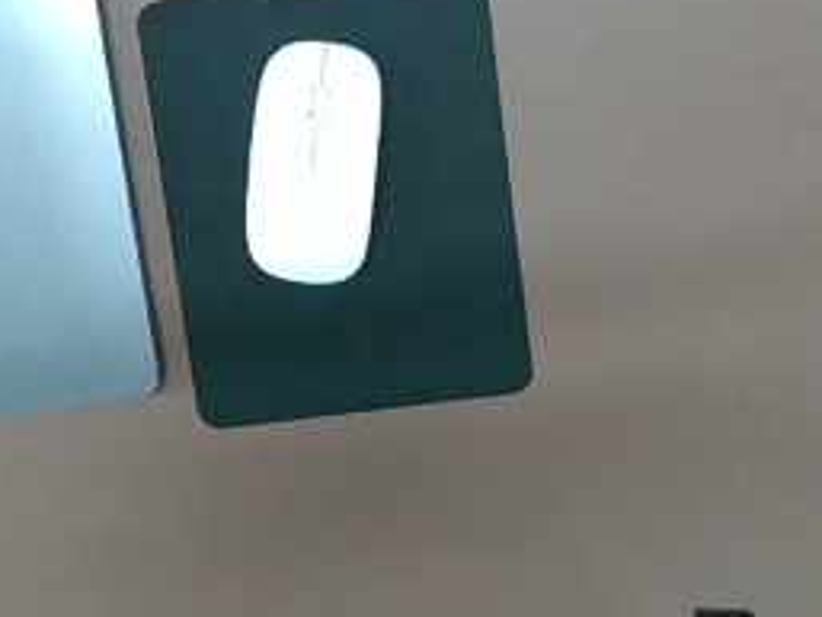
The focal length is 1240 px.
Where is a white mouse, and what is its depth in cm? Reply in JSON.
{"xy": [315, 142], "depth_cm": 57.1}
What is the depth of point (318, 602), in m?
0.616
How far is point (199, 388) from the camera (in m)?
0.600
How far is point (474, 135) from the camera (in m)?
0.580
